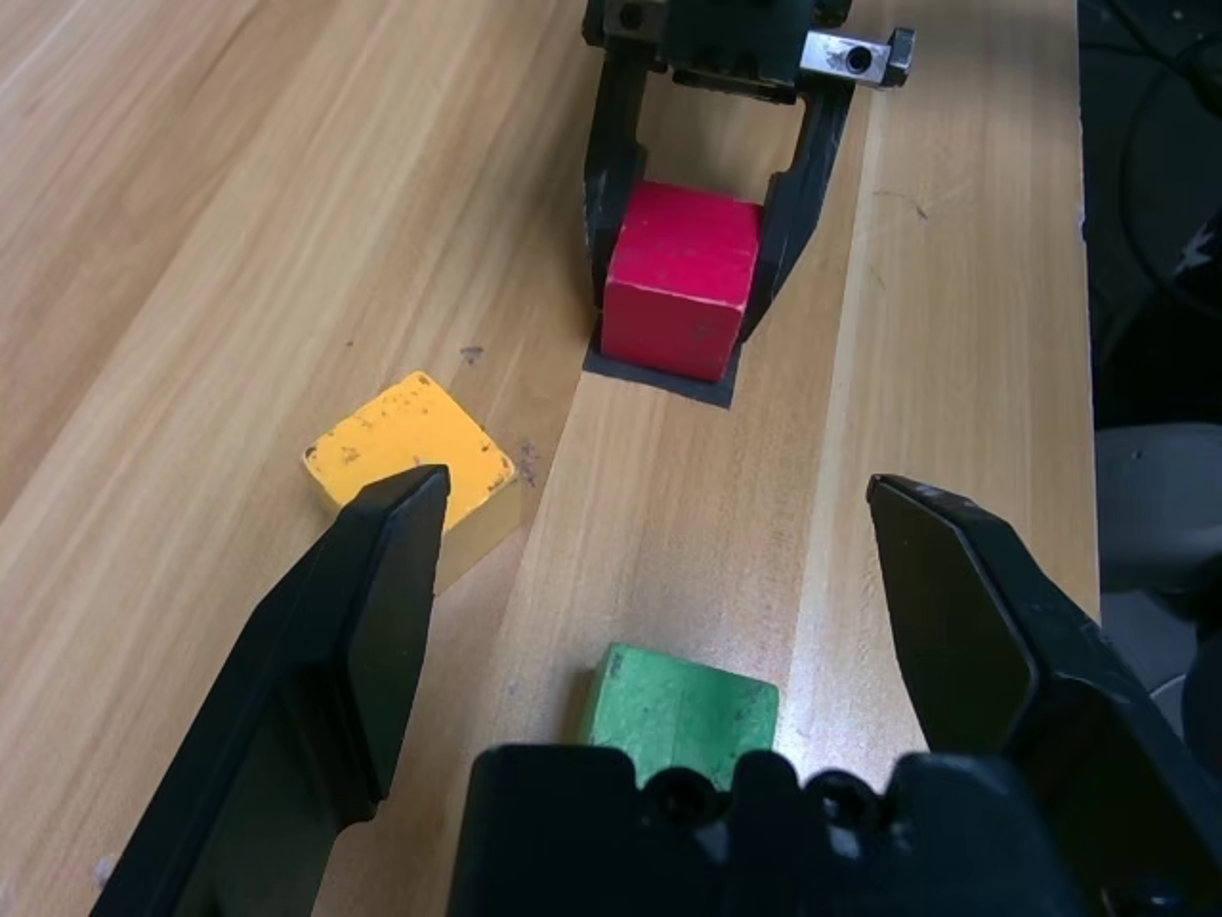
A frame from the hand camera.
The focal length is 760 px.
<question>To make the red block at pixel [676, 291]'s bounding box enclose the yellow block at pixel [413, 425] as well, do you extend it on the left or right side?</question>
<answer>left</answer>
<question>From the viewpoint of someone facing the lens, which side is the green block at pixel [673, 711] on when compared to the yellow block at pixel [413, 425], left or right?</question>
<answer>left</answer>
